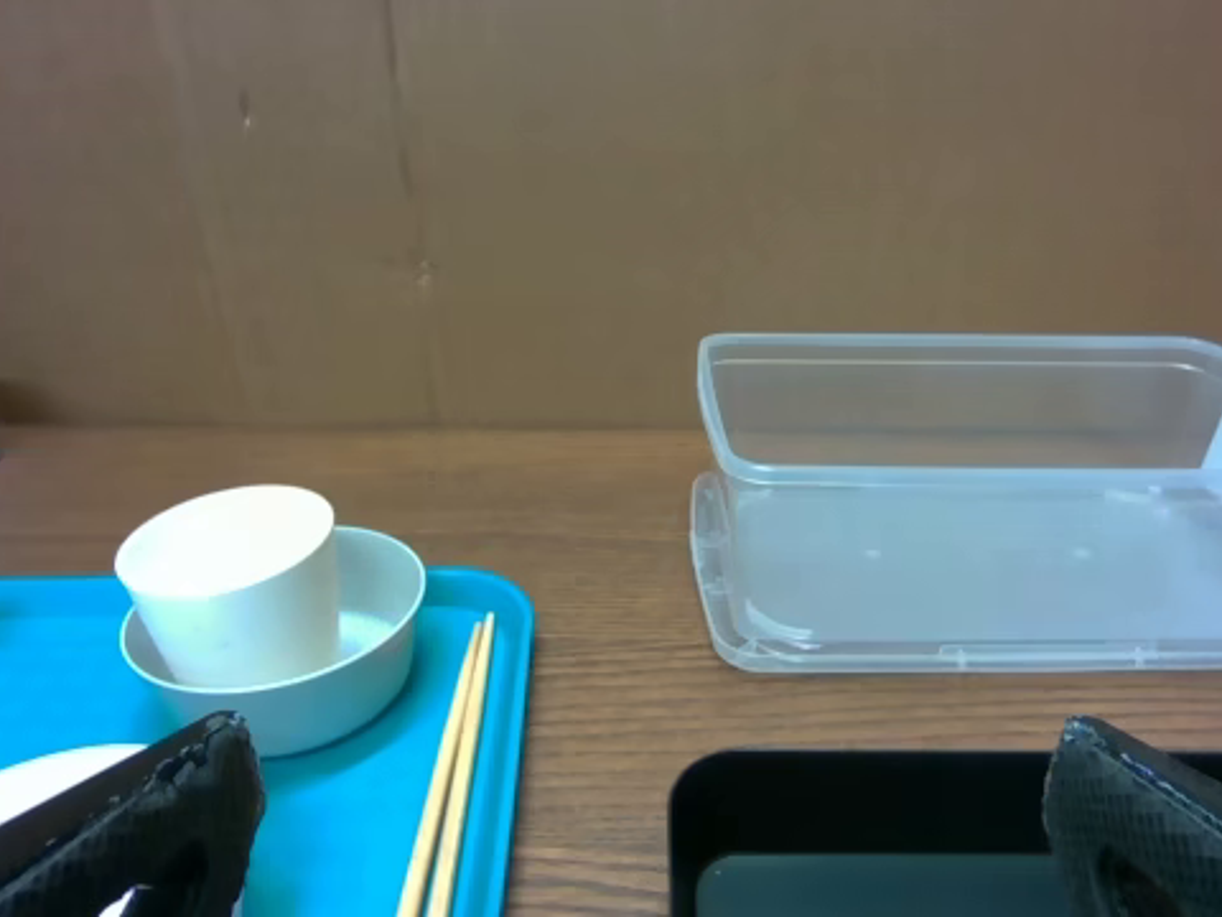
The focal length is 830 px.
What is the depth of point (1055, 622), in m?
0.387
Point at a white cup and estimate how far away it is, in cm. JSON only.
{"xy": [225, 564], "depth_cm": 31.3}
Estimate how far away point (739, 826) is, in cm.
28.6
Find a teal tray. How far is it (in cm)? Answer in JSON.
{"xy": [42, 696], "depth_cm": 36.4}
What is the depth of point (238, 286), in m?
0.592
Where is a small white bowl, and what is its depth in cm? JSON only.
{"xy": [304, 711], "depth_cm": 32.0}
